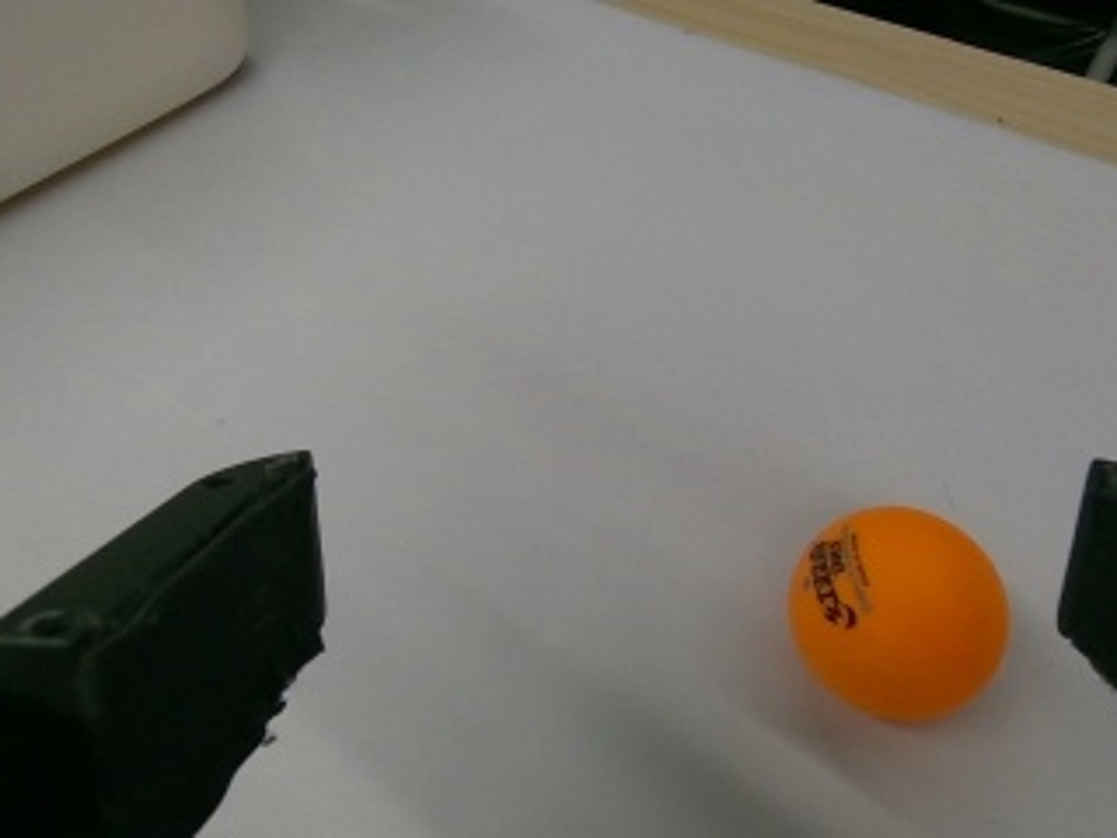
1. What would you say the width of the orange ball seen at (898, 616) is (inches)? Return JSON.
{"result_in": 1.5}
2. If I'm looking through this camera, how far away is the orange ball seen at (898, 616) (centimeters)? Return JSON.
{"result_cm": 13.1}
